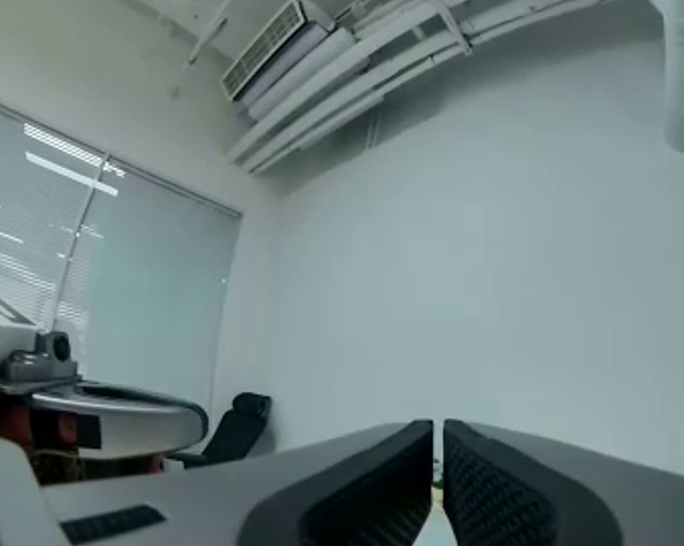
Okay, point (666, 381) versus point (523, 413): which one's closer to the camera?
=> point (666, 381)
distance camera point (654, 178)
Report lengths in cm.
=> 66.6 centimeters
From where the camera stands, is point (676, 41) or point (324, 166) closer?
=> point (676, 41)
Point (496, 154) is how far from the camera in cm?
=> 121.0 centimeters
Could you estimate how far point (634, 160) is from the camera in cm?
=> 73.1 centimeters
